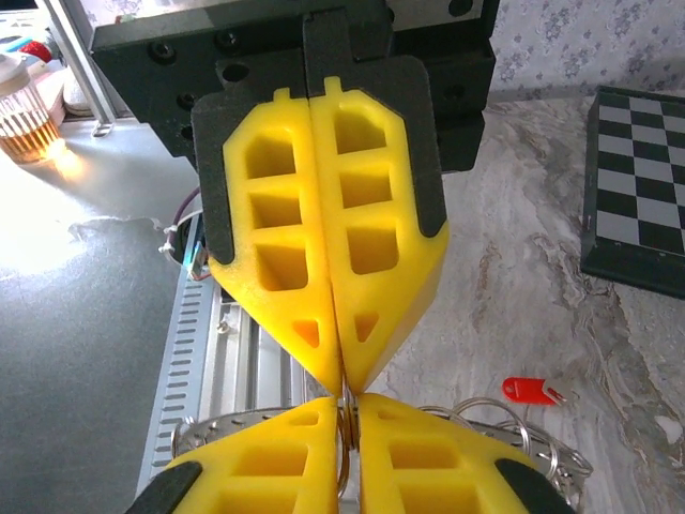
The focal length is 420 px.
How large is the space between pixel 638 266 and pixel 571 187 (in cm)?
15.6

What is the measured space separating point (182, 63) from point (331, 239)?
2.35 inches

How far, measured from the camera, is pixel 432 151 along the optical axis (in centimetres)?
8.6

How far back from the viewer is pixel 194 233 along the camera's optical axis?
49.6 cm

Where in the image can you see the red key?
(530,389)

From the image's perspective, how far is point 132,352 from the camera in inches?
15.40

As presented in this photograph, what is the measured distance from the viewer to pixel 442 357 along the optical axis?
1.247 ft

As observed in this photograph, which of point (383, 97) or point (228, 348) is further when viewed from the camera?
point (228, 348)

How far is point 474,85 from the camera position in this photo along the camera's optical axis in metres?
0.12

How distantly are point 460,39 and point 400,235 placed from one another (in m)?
0.07

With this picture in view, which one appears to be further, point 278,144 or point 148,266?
point 148,266

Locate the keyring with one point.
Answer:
(557,462)

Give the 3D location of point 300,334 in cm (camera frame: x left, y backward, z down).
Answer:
(0.9, -8.6, 1.6)

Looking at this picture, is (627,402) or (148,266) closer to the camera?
(627,402)

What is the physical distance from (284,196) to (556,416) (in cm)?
34.6

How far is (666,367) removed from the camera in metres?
0.37

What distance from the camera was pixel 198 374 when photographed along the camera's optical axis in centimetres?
37.5

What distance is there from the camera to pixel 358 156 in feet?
0.28

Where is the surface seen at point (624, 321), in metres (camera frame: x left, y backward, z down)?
(-0.270, -0.399, 0.062)
